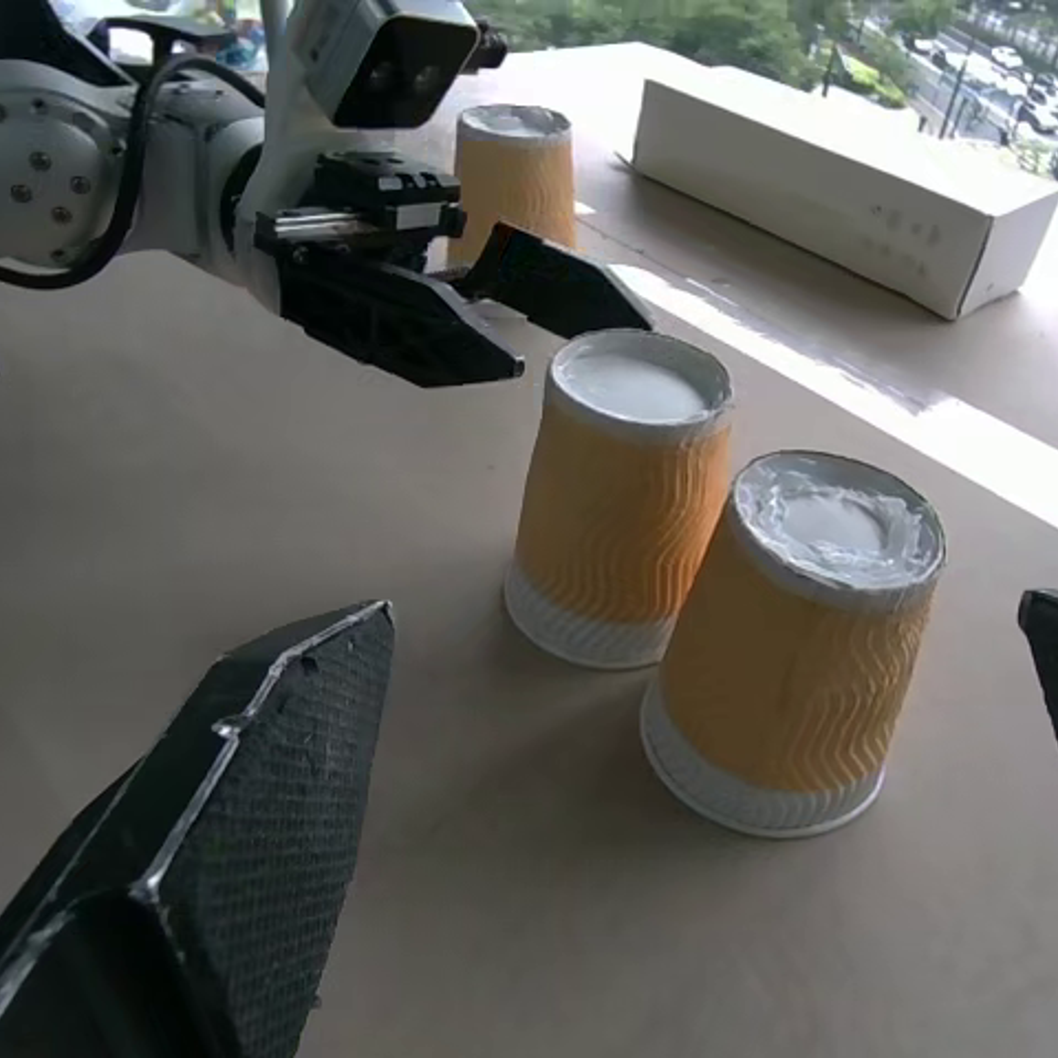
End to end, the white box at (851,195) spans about 28 centimeters.
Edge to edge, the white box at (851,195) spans 10 centimeters.
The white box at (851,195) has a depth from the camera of 51 centimeters.
